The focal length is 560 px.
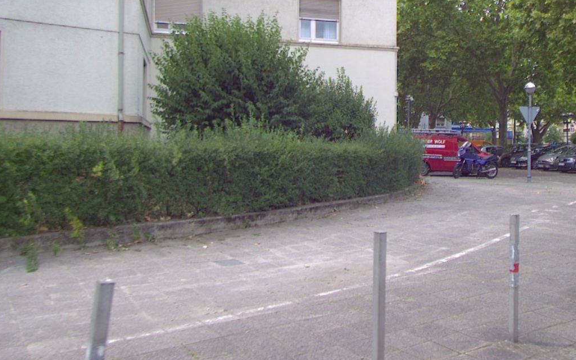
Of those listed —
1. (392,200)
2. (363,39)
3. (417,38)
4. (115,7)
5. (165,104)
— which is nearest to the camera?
(392,200)

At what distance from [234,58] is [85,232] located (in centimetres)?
491

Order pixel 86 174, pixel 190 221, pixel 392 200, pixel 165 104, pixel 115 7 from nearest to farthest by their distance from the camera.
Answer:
pixel 86 174, pixel 190 221, pixel 392 200, pixel 165 104, pixel 115 7

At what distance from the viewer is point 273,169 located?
30.5 ft

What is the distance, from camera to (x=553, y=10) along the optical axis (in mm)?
24262

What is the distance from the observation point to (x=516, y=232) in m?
8.26

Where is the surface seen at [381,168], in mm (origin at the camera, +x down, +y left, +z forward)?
(-240, -2041, 12115)

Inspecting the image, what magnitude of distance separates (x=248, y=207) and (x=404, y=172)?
5675mm

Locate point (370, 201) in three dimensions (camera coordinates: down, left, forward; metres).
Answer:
(0.43, -1.70, 11.45)

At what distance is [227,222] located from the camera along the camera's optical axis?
861 centimetres

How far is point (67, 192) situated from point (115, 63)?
7587mm

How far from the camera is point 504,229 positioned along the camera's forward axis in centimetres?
858

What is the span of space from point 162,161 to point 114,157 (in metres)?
0.71

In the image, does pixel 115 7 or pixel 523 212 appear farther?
pixel 115 7

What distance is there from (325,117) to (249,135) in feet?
19.5

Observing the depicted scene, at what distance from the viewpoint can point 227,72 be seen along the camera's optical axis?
36.1ft

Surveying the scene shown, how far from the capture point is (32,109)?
42.9ft

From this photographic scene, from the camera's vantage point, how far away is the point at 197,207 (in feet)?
27.7

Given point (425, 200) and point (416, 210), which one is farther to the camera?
point (425, 200)

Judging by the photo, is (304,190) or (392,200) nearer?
(304,190)

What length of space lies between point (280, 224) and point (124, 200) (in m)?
2.37

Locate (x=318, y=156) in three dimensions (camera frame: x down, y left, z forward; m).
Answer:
(-0.41, -0.56, 10.21)

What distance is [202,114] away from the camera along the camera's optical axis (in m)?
11.0
